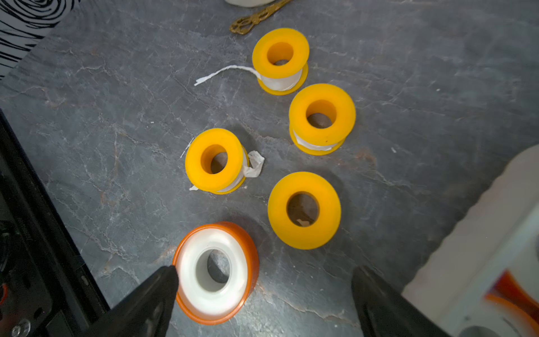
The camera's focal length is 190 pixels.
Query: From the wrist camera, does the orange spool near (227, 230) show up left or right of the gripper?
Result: Left.
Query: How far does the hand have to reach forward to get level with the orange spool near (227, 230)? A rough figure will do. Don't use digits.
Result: Six centimetres.
